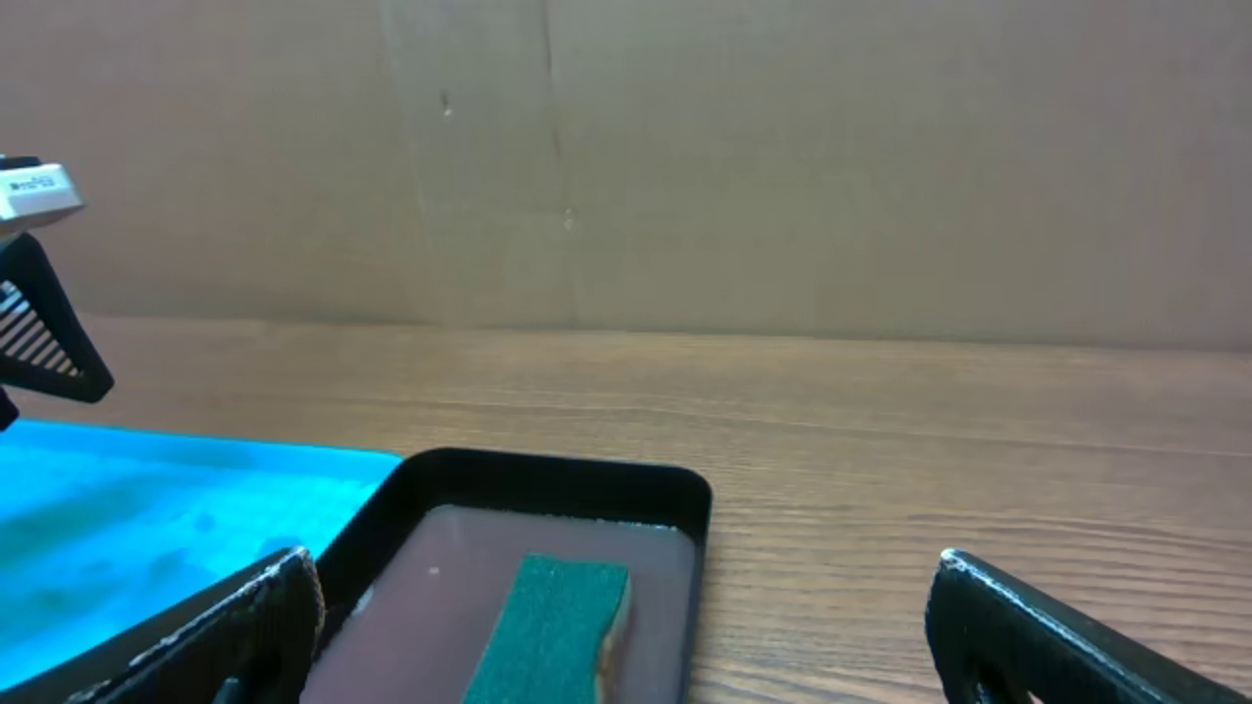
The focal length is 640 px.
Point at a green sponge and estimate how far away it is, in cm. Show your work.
Location: (562, 616)
Endpoints: (497, 622), (608, 652)
Apparent span = sqrt((608 - 497)^2 + (652 - 622)^2) = 115 px
True span: about 5.1 cm
Distance = focal length * true span / apparent span = 640 * 5.1 / 115 = 28.4 cm
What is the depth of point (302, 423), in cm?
51.1
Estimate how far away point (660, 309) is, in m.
0.633
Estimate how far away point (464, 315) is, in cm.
68.1
